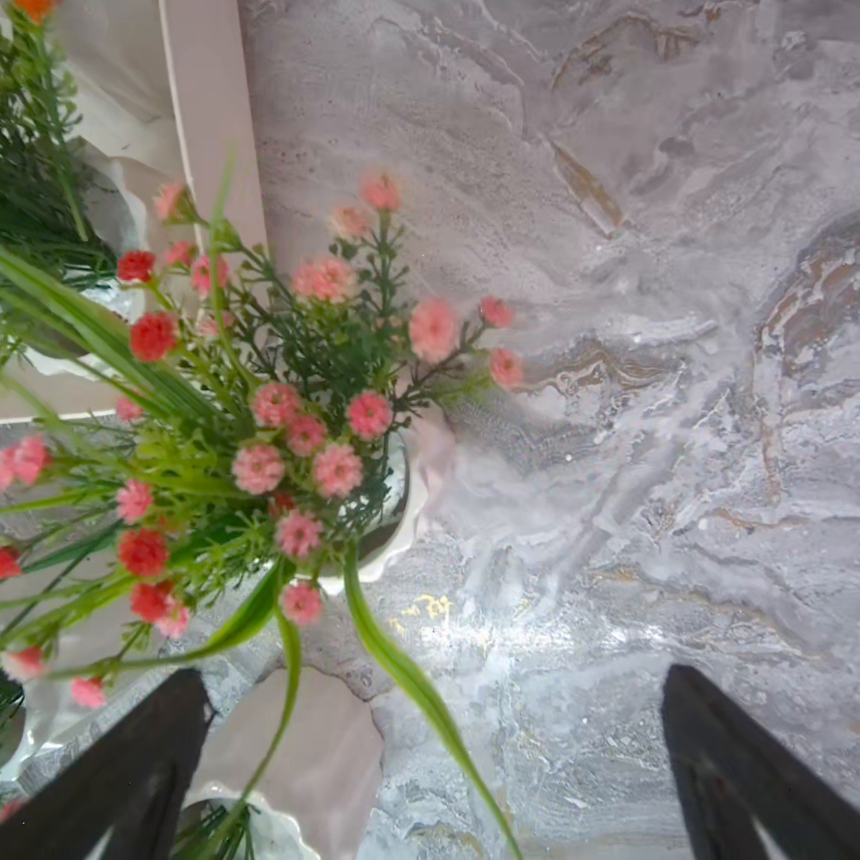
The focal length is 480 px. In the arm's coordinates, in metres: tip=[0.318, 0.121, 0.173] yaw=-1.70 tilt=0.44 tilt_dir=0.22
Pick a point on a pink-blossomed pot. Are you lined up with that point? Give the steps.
Pink-blossomed pot: pixel (314, 795)
Going straight down, the gripper lands at: (479, 510)
Error right in the picture ≈ -0.067 m
Error up in the picture ≈ -0.111 m
Picture right, in the arm's axes = (cos(yaw), sin(yaw)) = (cos(-1.70), sin(-1.70)) = (-0.129, -0.992)
Picture up, in the arm's axes = (-sin(yaw), cos(yaw)) = (0.992, -0.129)
Move = error right · picture right + error up · picture up = -0.067 · (-0.129, -0.992) + (-0.111) · (0.992, -0.129) = (-0.101, 0.081) m
Target = tip + move = (0.318, 0.121) + (-0.101, 0.081) = (0.217, 0.202) m
Length of the move = √((-0.101)² + 0.081²) = 0.129 m
Lined up (within 0.02 m)? 0.129 ≥ 0.02, so no
